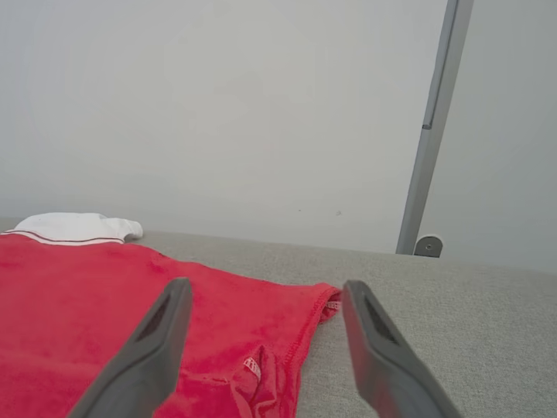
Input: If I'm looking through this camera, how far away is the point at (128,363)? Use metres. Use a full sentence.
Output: The z-distance from the camera to the point at (128,363) is 0.075 m.
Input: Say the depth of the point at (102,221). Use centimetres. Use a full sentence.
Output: The distance from the camera to the point at (102,221) is 45.3 cm.
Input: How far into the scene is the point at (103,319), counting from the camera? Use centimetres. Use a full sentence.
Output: The point at (103,319) appears at a camera distance of 30.3 cm.
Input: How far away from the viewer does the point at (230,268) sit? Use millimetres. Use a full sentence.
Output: In this image, the depth of the point at (230,268) is roughly 385 mm.
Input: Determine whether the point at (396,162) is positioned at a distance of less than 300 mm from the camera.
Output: No
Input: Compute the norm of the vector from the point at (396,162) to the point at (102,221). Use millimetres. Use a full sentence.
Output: From the point at (396,162) to the point at (102,221) it is 422 mm.
